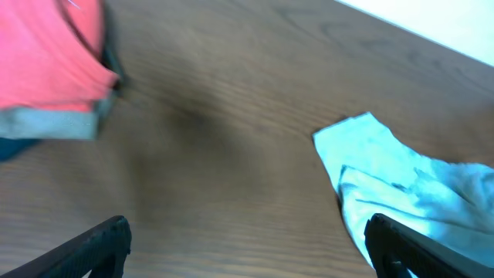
Does the cloth at (431, 193) lie closer than 10in to the tips of the claw? (Y/N)
Answer:
N.
Need to align with the red-orange garment at (55, 78): what's my horizontal and vertical correction? Round it. Reply in plain English.
Answer:
In the plane normal to the approach direction, the tool must move to align with the red-orange garment at (55, 78) by 6in to the left and 1in up.
how far in front of the tool tip is the red-orange garment at (55, 78), along the approach
Round it. Reply in plain English.
Answer:
The approach-axis offset between the TCP and the red-orange garment at (55, 78) is 5in.
